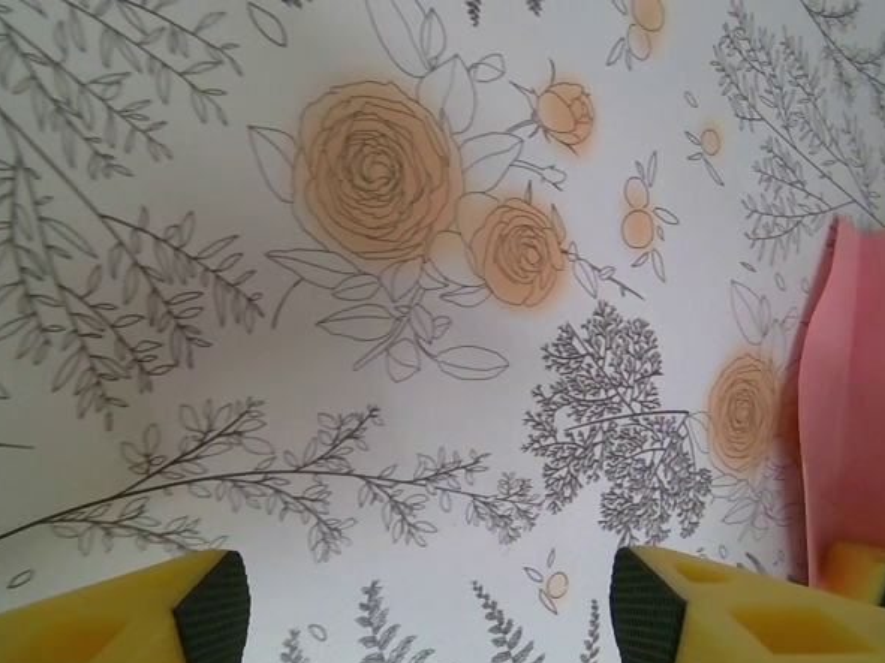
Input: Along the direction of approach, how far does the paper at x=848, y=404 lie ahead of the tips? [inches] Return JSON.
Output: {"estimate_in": 4.9}
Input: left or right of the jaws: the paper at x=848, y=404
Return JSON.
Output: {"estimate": "right"}
